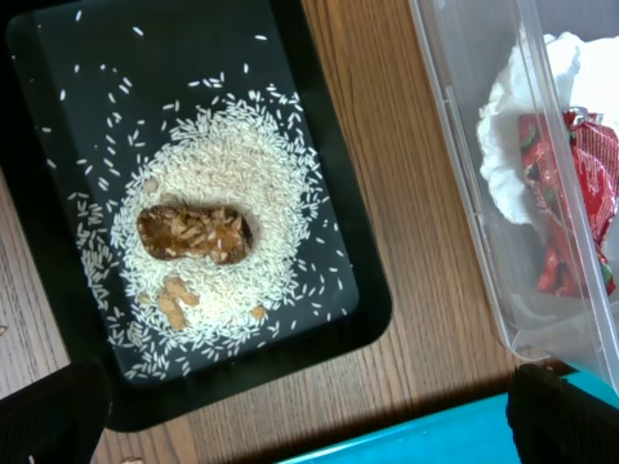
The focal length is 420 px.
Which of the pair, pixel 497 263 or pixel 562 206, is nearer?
pixel 562 206

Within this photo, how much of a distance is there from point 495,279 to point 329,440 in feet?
0.555

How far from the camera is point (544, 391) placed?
82 mm

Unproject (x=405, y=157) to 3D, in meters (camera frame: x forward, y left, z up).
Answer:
(0.303, -0.069, 0.054)

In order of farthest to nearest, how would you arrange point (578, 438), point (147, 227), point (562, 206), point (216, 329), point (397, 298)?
point (397, 298), point (216, 329), point (147, 227), point (562, 206), point (578, 438)

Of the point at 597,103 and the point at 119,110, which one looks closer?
the point at 119,110

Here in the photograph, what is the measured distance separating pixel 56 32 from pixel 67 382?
0.864 feet

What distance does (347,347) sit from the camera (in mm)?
272

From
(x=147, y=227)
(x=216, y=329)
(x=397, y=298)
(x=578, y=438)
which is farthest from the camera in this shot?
(x=397, y=298)

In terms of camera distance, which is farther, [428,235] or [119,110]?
[428,235]

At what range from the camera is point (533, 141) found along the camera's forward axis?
0.856ft

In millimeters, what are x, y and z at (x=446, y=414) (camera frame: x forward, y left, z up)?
(304, -100, -134)

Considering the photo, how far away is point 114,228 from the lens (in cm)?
26.6

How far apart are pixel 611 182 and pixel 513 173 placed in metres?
0.058

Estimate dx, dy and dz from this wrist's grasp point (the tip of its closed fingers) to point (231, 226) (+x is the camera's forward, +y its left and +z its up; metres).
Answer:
(0.169, 0.048, 0.038)

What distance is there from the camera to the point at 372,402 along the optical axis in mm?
301

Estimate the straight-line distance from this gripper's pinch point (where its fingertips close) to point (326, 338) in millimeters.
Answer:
195

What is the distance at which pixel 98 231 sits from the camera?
0.265 meters

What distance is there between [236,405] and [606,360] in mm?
222

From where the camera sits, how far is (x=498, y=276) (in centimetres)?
31.2

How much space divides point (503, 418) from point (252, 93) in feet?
0.988

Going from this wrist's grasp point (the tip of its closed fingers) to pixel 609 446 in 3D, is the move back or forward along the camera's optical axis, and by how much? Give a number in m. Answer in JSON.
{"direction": "back", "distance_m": 0.030}

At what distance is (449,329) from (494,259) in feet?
0.203

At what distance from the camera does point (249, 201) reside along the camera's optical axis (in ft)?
0.919

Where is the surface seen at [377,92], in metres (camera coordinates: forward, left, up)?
(0.299, -0.048, 0.100)

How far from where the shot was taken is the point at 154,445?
276 mm

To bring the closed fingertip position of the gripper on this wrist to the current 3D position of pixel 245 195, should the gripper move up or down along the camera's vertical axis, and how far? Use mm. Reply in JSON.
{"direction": "up", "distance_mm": 58}
